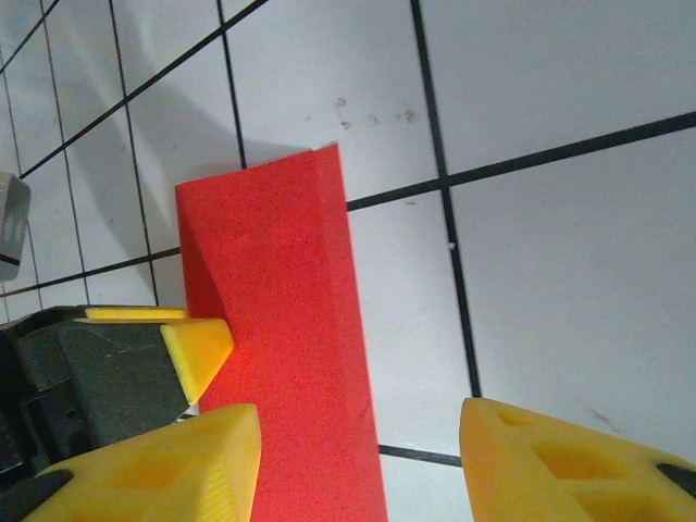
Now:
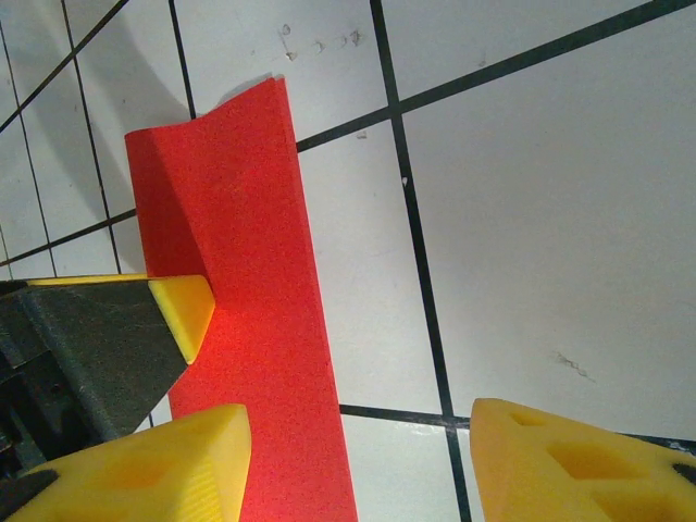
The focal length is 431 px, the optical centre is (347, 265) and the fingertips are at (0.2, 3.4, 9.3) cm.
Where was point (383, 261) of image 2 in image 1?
[427, 316]
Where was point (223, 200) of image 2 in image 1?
[267, 248]
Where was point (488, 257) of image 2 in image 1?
[530, 319]
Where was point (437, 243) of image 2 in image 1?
[482, 303]
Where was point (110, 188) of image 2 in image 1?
[152, 227]
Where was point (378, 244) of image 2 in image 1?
[423, 300]
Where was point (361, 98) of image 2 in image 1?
[412, 169]
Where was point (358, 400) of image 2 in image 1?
[397, 442]
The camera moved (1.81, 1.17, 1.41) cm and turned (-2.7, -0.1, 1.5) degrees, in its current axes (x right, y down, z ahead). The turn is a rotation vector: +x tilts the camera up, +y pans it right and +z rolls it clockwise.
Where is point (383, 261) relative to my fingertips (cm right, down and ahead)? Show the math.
Match in image 1: (427, 316)
Lens distortion: small
With the camera's turn undone = (427, 316) rotated by (2.7, 0.1, -1.5) degrees = (428, 293)
Disparity in x = 428 - 383 = 45 px
Pixels from centre = 428 - 347 = 81 px
Depth = (focal length * move right - pixels from centre * move ahead) / disparity = (431 * 1.81 - 81 * 1.41) / 45 = (780.11 - 114.21) / 45 = 665.9 / 45 = 14.8 cm
Right of the camera = (x - centre x) * depth / focal length = (383 - 347) * 14.8 / 431 = 1.2 cm
Down from the camera = (y - centre y) * depth / focal length = (261 - 265) * 14.8 / 431 = -0.1 cm
From the fingertips = (right, down, depth) - fingertips = (1.2, -0.1, 14.8) - (0.2, 3.4, 9.3) = (1.0, -3.5, 5.5) cm
Is that point where the fingertips would close? no
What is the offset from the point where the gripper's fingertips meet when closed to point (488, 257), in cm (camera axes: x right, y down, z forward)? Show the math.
Match in image 1: (530, 319)
Lens distortion: small
With the camera's turn undone = (530, 319) rotated by (2.7, 0.1, -1.5) degrees = (531, 294)
Disparity in x = 531 - 488 = 43 px
Pixels from centre = 531 - 347 = 184 px
Depth = (focal length * move right - pixels from centre * move ahead) / disparity = (431 * 1.81 - 184 * 1.41) / 43 = (780.11 - 259.44) / 43 = 520.67 / 43 = 12.1 cm
Right of the camera = (x - centre x) * depth / focal length = (488 - 347) * 12.1 / 431 = 4.0 cm
Down from the camera = (y - centre y) * depth / focal length = (257 - 265) * 12.1 / 431 = -0.2 cm
From the fingertips = (right, down, depth) - fingertips = (4.0, -0.2, 12.1) - (0.2, 3.4, 9.3) = (3.8, -3.6, 2.8) cm
Is that point where the fingertips would close? no
